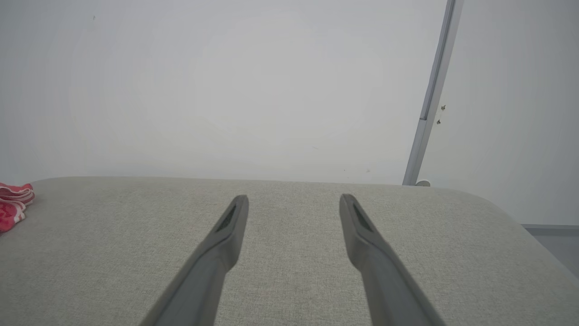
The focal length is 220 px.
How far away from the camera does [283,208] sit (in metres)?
0.372

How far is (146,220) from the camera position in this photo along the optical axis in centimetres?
35.1

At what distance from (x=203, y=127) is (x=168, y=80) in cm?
13.8

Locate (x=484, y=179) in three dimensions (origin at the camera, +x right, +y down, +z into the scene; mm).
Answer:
(600, 53, 678)

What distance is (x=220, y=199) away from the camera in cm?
39.9

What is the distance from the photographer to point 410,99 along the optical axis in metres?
0.535

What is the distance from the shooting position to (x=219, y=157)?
63.2 centimetres

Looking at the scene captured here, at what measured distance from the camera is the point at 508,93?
57.0 centimetres

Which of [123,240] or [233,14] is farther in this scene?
[233,14]

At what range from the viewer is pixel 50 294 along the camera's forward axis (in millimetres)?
243

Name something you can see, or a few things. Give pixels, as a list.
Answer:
- garment (11, 208)

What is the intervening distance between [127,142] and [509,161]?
111.2 cm

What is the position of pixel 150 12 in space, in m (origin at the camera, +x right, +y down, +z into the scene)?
(-0.308, -0.334, 0.491)

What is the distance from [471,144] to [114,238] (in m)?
0.850

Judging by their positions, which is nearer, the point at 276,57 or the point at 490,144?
the point at 276,57

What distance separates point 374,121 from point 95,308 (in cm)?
59.4

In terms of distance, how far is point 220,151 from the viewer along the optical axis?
624mm

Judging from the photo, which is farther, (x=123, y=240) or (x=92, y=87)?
(x=92, y=87)
